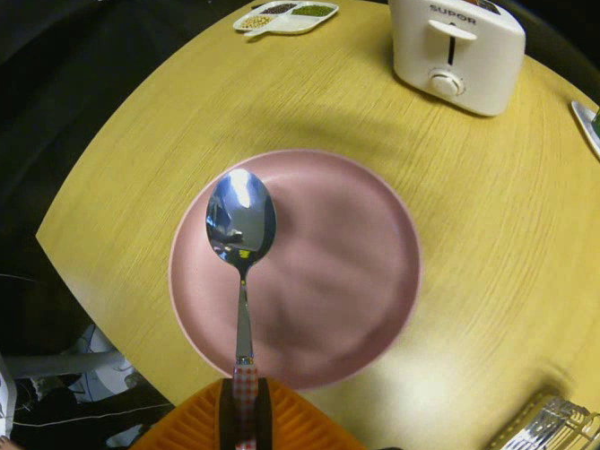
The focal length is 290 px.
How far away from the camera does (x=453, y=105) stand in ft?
0.885

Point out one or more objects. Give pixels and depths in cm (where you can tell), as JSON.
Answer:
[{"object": "wooden table", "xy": [474, 296], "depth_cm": 20.1}, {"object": "spoon", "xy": [241, 243]}, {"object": "pink plate", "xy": [348, 270], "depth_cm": 22.3}]

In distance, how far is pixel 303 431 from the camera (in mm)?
80

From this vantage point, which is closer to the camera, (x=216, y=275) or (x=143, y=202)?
(x=216, y=275)

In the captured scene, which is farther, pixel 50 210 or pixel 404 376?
pixel 50 210

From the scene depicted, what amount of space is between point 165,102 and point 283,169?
24.5cm

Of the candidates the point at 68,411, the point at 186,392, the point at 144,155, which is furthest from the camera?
the point at 68,411

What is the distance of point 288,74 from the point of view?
325 mm

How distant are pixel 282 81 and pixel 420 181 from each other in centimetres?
21.3

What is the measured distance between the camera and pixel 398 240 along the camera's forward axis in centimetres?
21.8

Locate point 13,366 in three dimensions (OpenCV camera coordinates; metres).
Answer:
(-0.918, 0.486, 0.492)

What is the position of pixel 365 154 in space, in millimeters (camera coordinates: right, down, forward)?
(62, -76, 263)

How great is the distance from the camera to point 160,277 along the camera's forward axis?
26.1 centimetres

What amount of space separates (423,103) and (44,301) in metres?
1.154

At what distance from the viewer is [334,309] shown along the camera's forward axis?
0.214 m

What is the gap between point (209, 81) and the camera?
350 millimetres

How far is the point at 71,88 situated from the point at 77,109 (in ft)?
0.262

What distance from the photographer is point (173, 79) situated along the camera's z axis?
1.229ft
